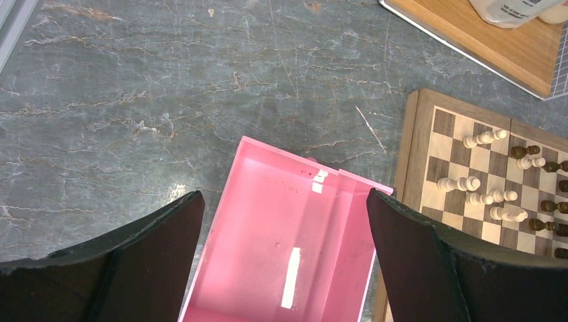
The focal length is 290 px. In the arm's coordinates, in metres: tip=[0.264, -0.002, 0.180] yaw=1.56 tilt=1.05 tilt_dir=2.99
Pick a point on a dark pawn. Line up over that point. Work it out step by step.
Dark pawn: pixel (519, 151)
Spot straight below the gripper: (248, 203)
Offset right in the image ≈ 0.351 m
Offset up in the image ≈ 0.069 m
Image right, in the arm's axes = (cos(yaw), sin(yaw)) = (cos(1.56), sin(1.56)) = (0.011, 1.000)
Image up, in the arm's axes = (-sin(yaw), cos(yaw)) = (-1.000, 0.011)
Move = offset right * image right + offset up * image up = 0.351 * (0.011, 1.000) + 0.069 * (-1.000, 0.011) = (-0.065, 0.352) m
New position = tip + move = (0.264, -0.002) + (-0.065, 0.352) = (0.199, 0.350) m
Length of the move = sqrt((-0.065)^2 + 0.352^2) = 0.358 m
Already lined up (within 0.02 m)? 0.358 >= 0.02, so no
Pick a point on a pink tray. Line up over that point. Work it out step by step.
Pink tray: pixel (285, 267)
Spot straight below the gripper: (248, 203)
Offset right in the image ≈ 0.041 m
Offset up in the image ≈ -0.069 m
Image right, in the arm's axes = (cos(yaw), sin(yaw)) = (cos(1.56), sin(1.56)) = (0.011, 1.000)
Image up, in the arm's axes = (-sin(yaw), cos(yaw)) = (-1.000, 0.011)
Move = offset right * image right + offset up * image up = 0.041 * (0.011, 1.000) + (-0.069) * (-1.000, 0.011) = (0.069, 0.040) m
New position = tip + move = (0.264, -0.002) + (0.069, 0.040) = (0.333, 0.038) m
Length of the move = sqrt(0.069^2 + 0.040^2) = 0.080 m
Already lined up (within 0.02 m)? 0.080 >= 0.02, so no
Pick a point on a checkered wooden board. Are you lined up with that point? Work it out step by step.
Checkered wooden board: pixel (485, 162)
Spot straight below the gripper: (248, 203)
Offset right in the image ≈ 0.299 m
Offset up in the image ≈ 0.052 m
Image right, in the arm's axes = (cos(yaw), sin(yaw)) = (cos(1.56), sin(1.56)) = (0.011, 1.000)
Image up, in the arm's axes = (-sin(yaw), cos(yaw)) = (-1.000, 0.011)
Move = offset right * image right + offset up * image up = 0.299 * (0.011, 1.000) + 0.052 * (-1.000, 0.011) = (-0.049, 0.300) m
New position = tip + move = (0.264, -0.002) + (-0.049, 0.300) = (0.215, 0.298) m
Length of the move = sqrt((-0.049)^2 + 0.300^2) = 0.304 m
Lined up (within 0.02 m)? 0.304 >= 0.02, so no
